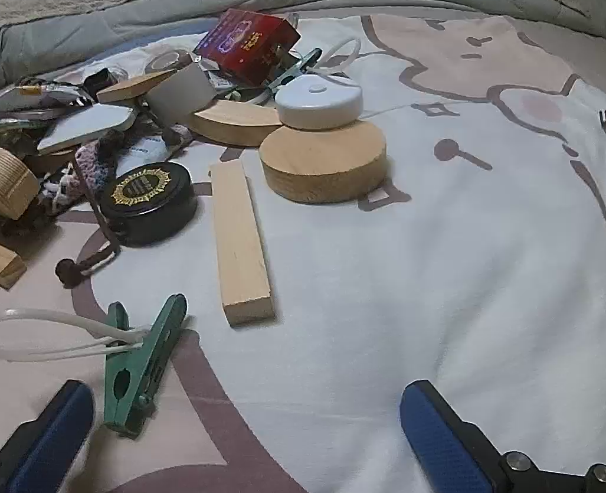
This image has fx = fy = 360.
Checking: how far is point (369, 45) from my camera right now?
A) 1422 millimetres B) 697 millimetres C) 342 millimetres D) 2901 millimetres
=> C
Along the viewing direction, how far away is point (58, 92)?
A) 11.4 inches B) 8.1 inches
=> B
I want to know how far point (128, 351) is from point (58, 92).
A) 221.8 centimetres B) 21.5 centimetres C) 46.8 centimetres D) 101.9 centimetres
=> B
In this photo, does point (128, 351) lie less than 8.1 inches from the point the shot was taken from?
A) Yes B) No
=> A
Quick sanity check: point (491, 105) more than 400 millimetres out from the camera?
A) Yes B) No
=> B
